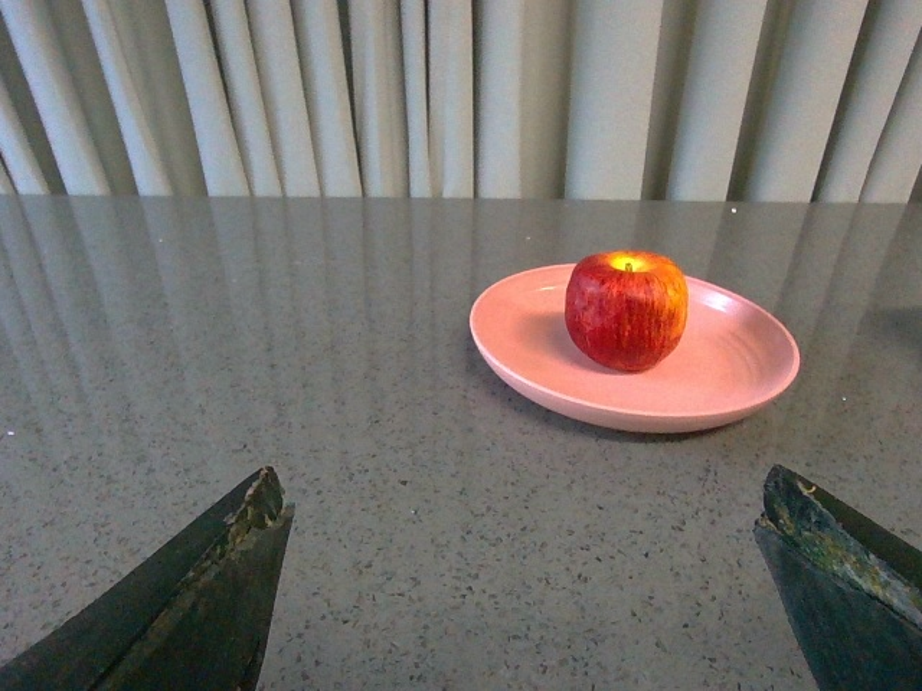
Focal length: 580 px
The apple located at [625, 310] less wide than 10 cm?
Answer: yes
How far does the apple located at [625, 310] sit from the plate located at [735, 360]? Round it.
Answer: About 9 cm apart.
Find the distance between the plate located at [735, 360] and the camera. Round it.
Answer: Roughly 35 cm.
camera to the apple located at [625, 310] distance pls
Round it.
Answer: It's about 31 cm away.
